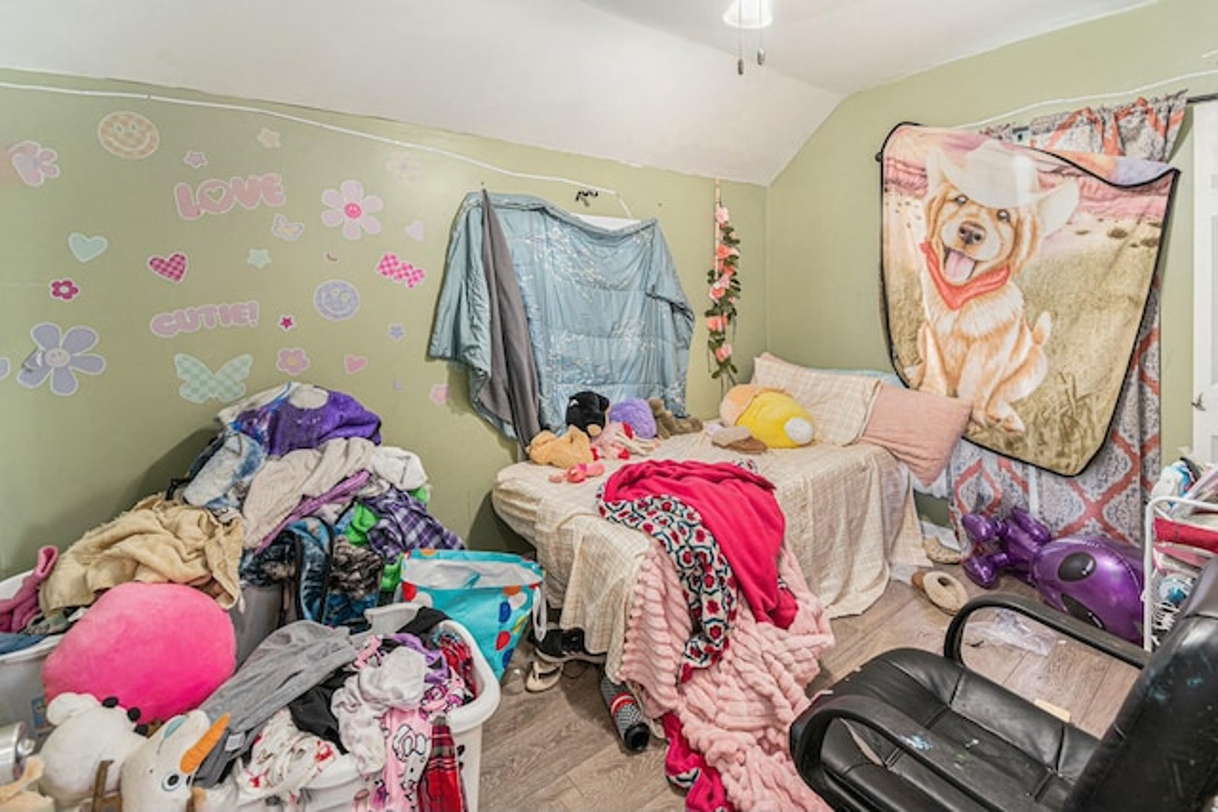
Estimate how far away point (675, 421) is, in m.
3.180
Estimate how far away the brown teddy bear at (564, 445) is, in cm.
269.9
